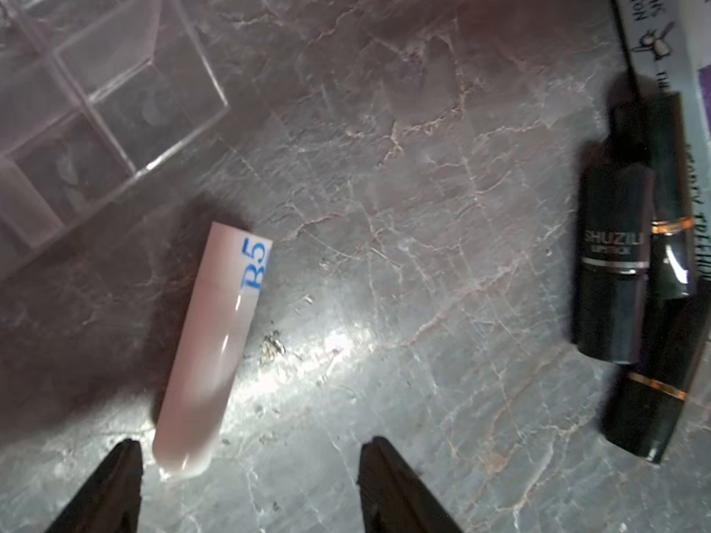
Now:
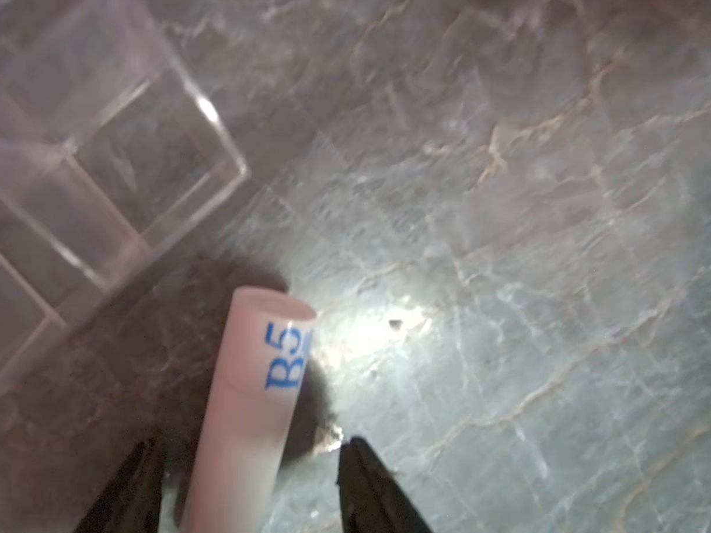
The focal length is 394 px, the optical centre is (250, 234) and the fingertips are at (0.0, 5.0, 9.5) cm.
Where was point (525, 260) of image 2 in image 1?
[417, 221]
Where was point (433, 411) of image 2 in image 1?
[352, 333]
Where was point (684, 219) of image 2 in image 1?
[525, 201]
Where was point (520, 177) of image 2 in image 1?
[413, 160]
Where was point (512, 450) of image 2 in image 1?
[410, 370]
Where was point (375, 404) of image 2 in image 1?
[308, 325]
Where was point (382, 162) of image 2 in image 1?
[316, 139]
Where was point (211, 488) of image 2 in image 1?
[192, 370]
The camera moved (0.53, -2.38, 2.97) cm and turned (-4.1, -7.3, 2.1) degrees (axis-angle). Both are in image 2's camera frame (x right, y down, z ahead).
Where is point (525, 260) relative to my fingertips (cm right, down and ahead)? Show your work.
In image 1: (417, 221)
Lens distortion: small
Without the rotation = (417, 221) rotated by (4.1, 7.3, -2.1) degrees = (480, 183)
Disparity in y = 183 - 260 = -77 px
Pixels from centre = 183 - 234 = -51 px
Depth = (focal length * move down - pixels from centre * move ahead) / disparity = (394 * (-2.38) - (-51) * 2.97) / (-77) = (-937.72 - (-151.47)) / (-77) = -786.25 / (-77) = 10.2 cm
Right of the camera = (x - centre x) * depth / focal length = (525 - 250) * 10.2 / 394 = 7.1 cm
Down from the camera = (y - centre y) * depth / focal length = (260 - 234) * 10.2 / 394 = 0.7 cm
From the fingertips = (right, down, depth) - fingertips = (7.1, 0.7, 10.2) - (0.0, 5.0, 9.5) = (7.1, -4.3, 0.7) cm
Between the fingers? no
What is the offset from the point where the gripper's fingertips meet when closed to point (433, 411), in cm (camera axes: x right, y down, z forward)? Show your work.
In image 1: (352, 333)
Lens distortion: small
Without the rotation = (352, 333) rotated by (4.1, 7.3, -2.1) degrees = (409, 302)
Disparity in y = 302 - 411 = -109 px
Pixels from centre = 302 - 234 = 68 px
Depth = (focal length * move down - pixels from centre * move ahead) / disparity = (394 * (-2.38) - 68 * 2.97) / (-109) = (-937.72 - 201.96) / (-109) = -1139.68 / (-109) = 10.5 cm
Right of the camera: about 4.9 cm
Down from the camera: about 4.4 cm
From the fingertips = (right, down, depth) - fingertips = (4.9, 4.4, 10.5) - (0.0, 5.0, 9.5) = (4.9, -0.6, 1.0) cm
Between the fingers? maybe
